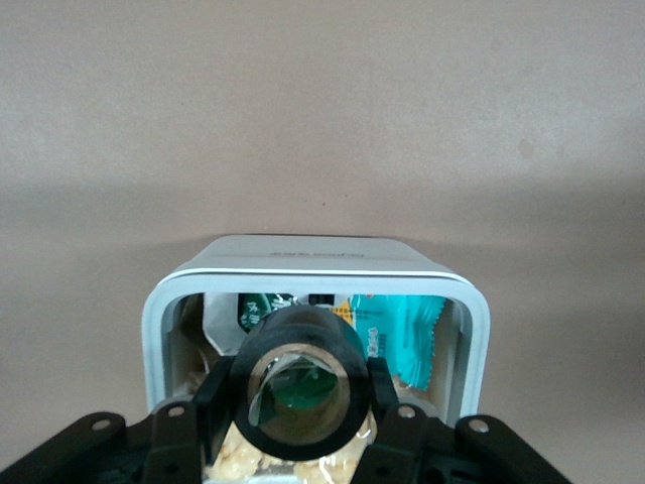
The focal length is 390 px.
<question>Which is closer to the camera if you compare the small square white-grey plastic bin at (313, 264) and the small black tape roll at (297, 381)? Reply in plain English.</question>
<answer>Comparing the small square white-grey plastic bin at (313, 264) with the small black tape roll at (297, 381), the nearer to the camera is the small black tape roll.</answer>
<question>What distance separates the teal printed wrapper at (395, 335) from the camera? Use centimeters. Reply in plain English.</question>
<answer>By my estimate, the teal printed wrapper at (395, 335) is 17.5cm from the camera.</answer>
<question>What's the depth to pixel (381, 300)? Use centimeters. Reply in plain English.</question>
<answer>Looking through the camera, pixel (381, 300) is about 17.5cm away.</answer>
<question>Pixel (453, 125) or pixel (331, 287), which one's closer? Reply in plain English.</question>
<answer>Of pixel (453, 125) and pixel (331, 287), the one nearer the lens is pixel (331, 287).</answer>
